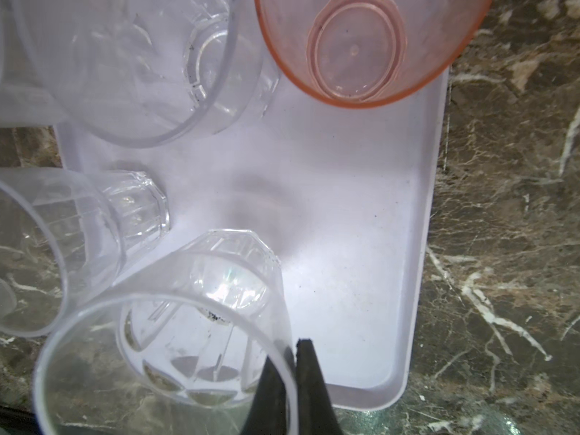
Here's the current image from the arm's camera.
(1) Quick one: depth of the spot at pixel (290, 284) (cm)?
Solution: 19.6 centimetres
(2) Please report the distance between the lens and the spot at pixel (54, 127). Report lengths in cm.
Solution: 18.6 centimetres
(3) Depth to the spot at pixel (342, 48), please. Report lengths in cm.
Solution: 14.6 centimetres
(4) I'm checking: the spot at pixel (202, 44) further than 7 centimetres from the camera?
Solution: yes
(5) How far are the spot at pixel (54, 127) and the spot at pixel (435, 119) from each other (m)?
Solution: 0.269 metres
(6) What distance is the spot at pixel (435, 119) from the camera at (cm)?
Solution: 14.1 centimetres
